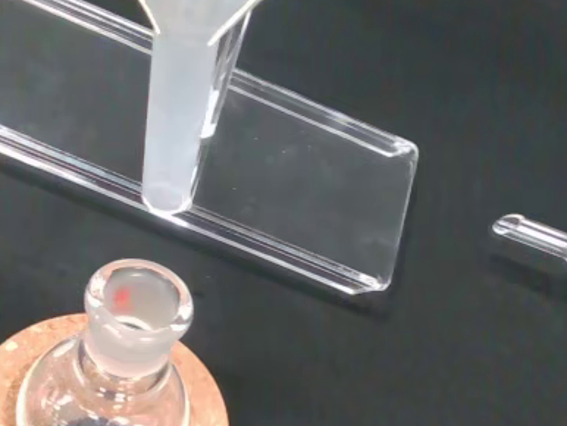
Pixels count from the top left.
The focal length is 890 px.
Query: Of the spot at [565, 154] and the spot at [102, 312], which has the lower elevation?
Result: spot at [565, 154]
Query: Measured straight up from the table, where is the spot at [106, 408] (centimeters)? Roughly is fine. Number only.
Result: 5
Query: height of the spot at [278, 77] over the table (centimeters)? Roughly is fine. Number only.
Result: 0
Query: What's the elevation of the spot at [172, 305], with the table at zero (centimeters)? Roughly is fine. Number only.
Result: 9
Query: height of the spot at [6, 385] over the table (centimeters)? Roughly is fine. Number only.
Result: 3
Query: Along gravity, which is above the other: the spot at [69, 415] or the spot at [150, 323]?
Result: spot at [150, 323]
